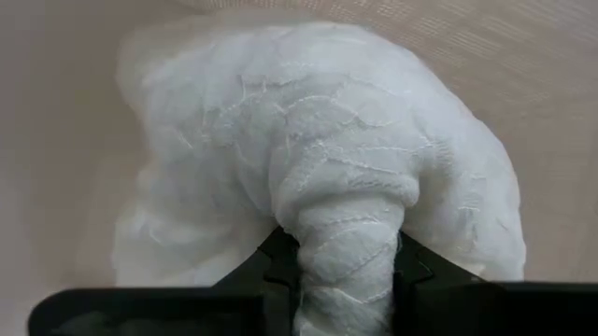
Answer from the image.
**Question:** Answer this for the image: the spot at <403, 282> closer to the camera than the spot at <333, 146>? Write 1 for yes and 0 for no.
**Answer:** 1

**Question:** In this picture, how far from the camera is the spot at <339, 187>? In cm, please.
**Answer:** 8.0

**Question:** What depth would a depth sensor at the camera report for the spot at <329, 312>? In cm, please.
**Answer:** 6.8

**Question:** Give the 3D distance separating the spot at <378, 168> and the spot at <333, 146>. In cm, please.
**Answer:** 1.4

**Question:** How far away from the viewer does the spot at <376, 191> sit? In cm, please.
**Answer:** 8.1

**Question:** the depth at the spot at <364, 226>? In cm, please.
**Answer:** 7.5

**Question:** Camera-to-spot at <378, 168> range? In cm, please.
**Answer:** 8.3

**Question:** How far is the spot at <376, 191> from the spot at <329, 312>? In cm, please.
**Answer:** 3.2

